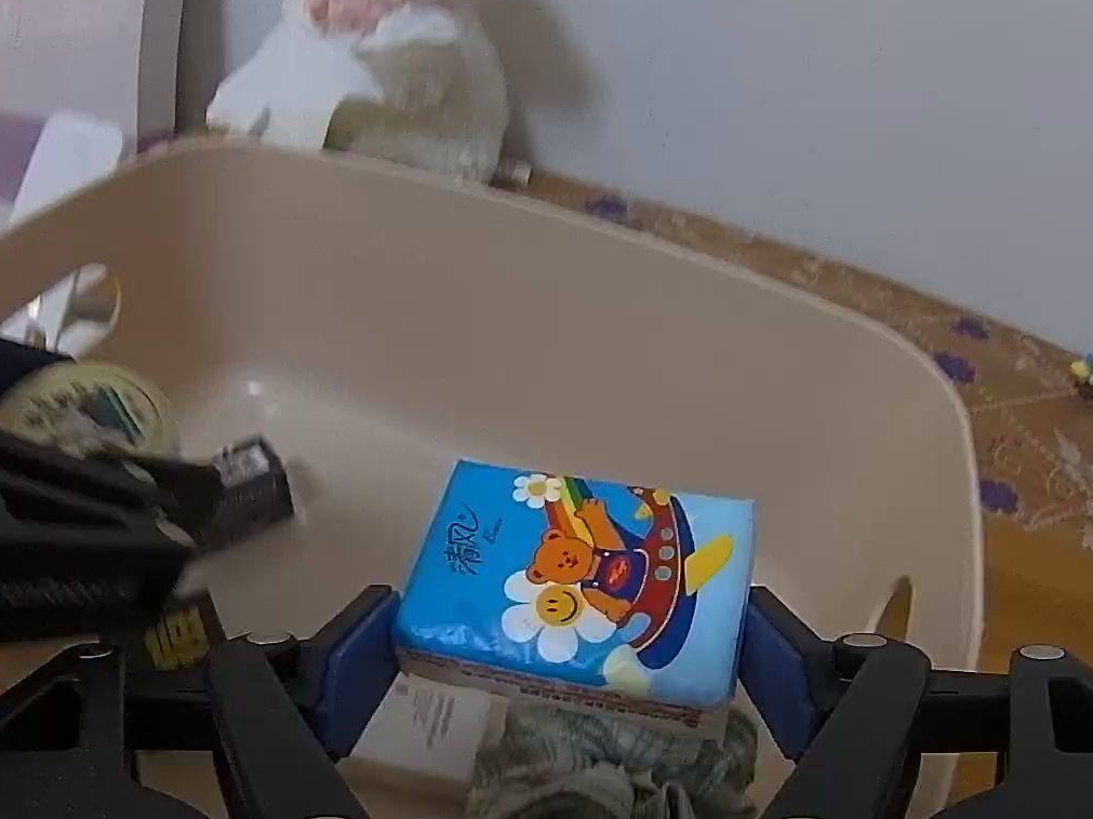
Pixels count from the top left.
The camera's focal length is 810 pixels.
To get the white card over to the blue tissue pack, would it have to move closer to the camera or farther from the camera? Closer
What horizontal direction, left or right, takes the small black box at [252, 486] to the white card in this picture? Right
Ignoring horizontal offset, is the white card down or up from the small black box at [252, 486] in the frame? Down
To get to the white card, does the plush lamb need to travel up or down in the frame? Down
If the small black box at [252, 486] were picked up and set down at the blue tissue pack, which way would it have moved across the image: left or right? Right
